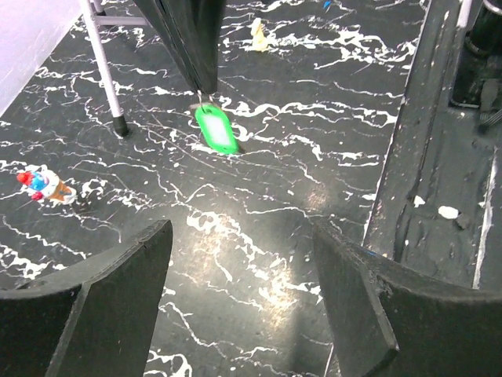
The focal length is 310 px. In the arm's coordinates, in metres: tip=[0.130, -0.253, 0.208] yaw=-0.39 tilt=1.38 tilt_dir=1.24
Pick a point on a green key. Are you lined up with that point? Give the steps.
Green key: pixel (213, 121)
Spot straight below the gripper: (292, 296)
Offset right in the image ≈ -0.019 m
Offset up in the image ≈ 0.072 m
Image right, in the arm's axes = (cos(yaw), sin(yaw)) = (cos(-0.39), sin(-0.39)) = (0.925, -0.380)
Image up, in the arm's axes = (-sin(yaw), cos(yaw)) = (0.380, 0.925)
Move = offset right × image right + offset up × image up = -0.019 × (0.925, -0.380) + 0.072 × (0.380, 0.925) = (0.010, 0.074) m
Target = tip + move = (0.130, -0.253) + (0.010, 0.074) = (0.140, -0.179) m
Length of the move = √(0.010² + 0.074²) = 0.075 m
Lined up (within 0.02 m)? 0.075 ≥ 0.02, so no
